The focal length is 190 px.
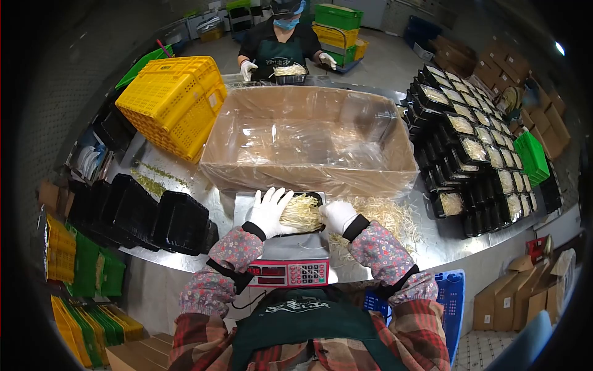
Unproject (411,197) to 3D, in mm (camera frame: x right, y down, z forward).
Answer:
(477, 60, 742)

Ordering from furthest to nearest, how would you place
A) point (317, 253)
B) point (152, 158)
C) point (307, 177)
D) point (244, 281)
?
1. point (152, 158)
2. point (307, 177)
3. point (317, 253)
4. point (244, 281)

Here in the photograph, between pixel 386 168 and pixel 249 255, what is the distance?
2.199 ft

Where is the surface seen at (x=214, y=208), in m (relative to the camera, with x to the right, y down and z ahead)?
(-0.355, 0.098, 0.690)

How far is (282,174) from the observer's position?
565mm

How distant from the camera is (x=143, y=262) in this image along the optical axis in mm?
1080

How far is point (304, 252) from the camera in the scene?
20.74 inches

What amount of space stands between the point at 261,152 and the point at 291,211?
0.383 metres

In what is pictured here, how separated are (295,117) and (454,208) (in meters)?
0.874

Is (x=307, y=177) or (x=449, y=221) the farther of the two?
(x=449, y=221)

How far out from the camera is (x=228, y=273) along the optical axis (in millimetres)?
345

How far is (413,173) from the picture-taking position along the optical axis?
57.4 cm

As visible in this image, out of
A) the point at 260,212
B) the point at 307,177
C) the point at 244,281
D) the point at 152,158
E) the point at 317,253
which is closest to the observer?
the point at 244,281

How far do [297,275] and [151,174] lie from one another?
2.774 ft

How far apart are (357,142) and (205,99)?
2.247ft

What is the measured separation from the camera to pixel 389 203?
68.8 centimetres

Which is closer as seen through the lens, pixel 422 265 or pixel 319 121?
pixel 422 265

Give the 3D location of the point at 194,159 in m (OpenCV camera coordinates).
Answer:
(-0.503, -0.109, 0.766)

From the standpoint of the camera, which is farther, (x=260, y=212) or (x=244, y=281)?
(x=260, y=212)

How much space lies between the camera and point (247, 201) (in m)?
0.601

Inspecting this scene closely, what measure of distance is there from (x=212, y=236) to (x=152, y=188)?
42.6cm

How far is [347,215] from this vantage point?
0.421 metres

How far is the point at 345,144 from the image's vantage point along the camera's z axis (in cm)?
82.9
